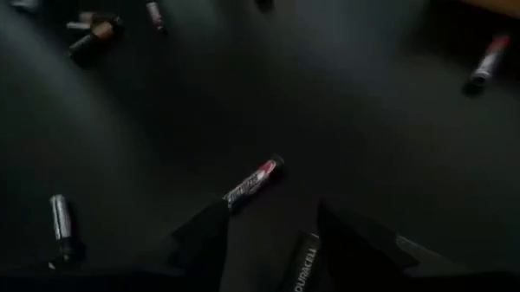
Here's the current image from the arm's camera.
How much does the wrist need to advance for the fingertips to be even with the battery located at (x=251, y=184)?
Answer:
52 millimetres.
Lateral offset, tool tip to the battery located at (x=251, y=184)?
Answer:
7 millimetres left.
